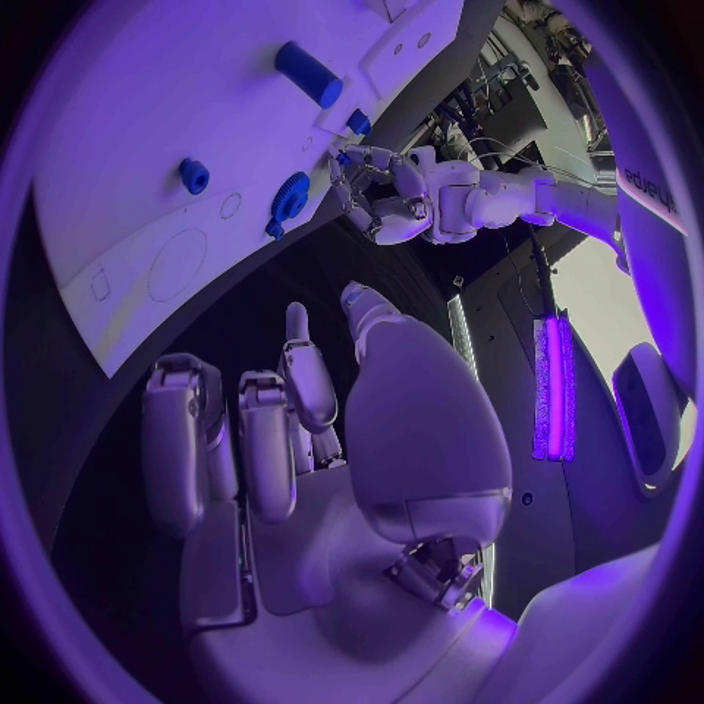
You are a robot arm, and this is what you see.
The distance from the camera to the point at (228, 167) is 10.4 cm.
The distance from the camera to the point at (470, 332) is 235.1 cm.
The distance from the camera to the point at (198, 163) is 6.5 cm.
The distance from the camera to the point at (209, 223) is 12.9 cm.
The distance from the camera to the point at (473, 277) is 268.9 cm.
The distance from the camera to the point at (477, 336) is 221.4 cm.
